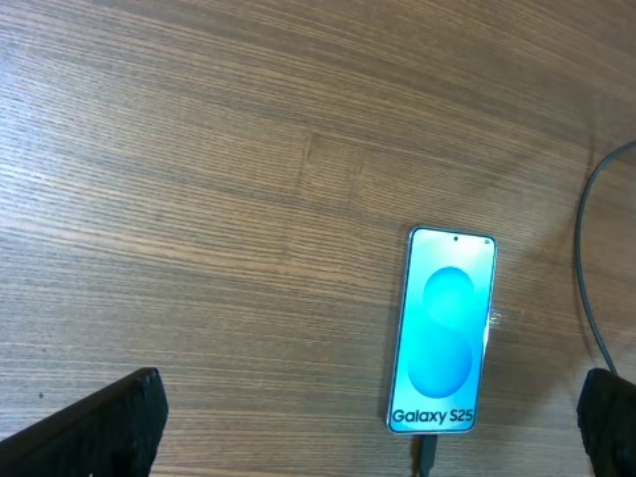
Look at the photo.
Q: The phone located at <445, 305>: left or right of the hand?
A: From what I can see, right.
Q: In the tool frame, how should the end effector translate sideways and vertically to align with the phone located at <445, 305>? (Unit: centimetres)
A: Shift 5.0 centimetres right and 10.6 centimetres down.
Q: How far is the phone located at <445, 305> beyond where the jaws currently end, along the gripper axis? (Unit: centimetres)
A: Approx. 18.7 centimetres.
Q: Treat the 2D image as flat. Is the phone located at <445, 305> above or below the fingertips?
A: In the 2D image, the phone located at <445, 305> is above the fingertips.
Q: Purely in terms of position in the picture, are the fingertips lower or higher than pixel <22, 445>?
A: In the picture, the fingertips appear higher than pixel <22, 445>.
